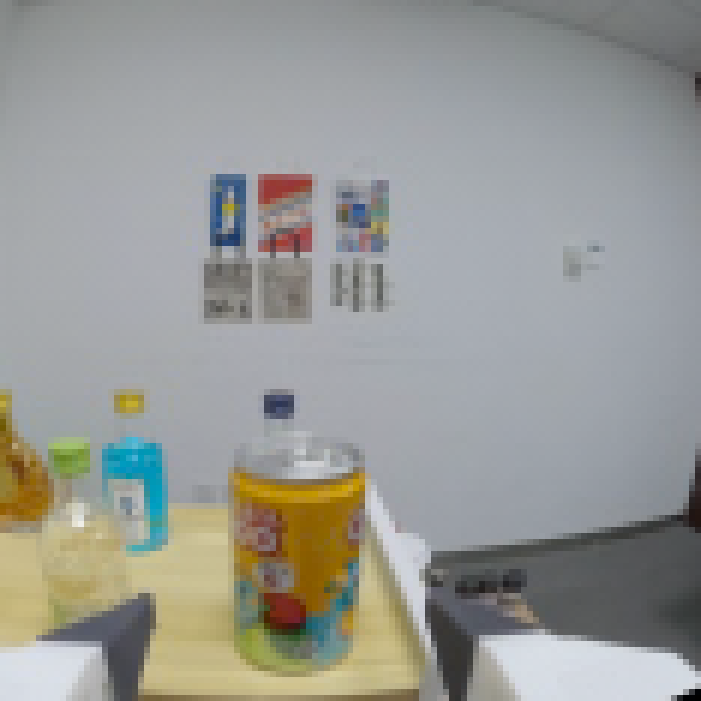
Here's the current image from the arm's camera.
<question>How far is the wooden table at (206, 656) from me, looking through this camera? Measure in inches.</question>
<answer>7.8</answer>
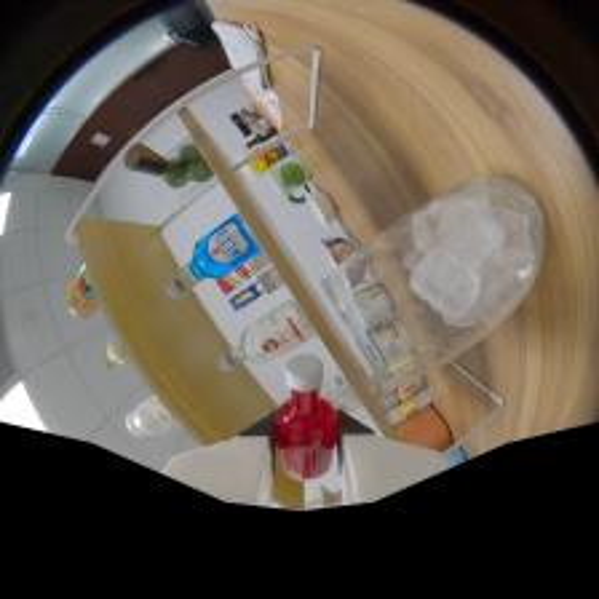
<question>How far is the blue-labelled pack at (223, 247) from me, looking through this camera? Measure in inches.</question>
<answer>6.8</answer>
